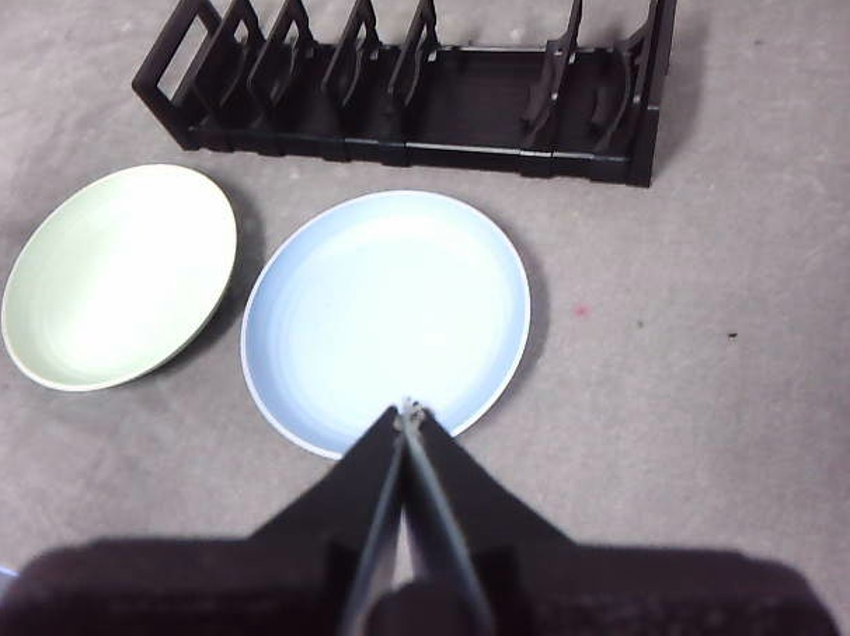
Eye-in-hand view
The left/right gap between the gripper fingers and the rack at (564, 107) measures 12 centimeters to the right.
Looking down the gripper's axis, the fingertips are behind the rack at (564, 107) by 40 centimeters.
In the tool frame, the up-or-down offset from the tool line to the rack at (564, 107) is 3 centimeters up.
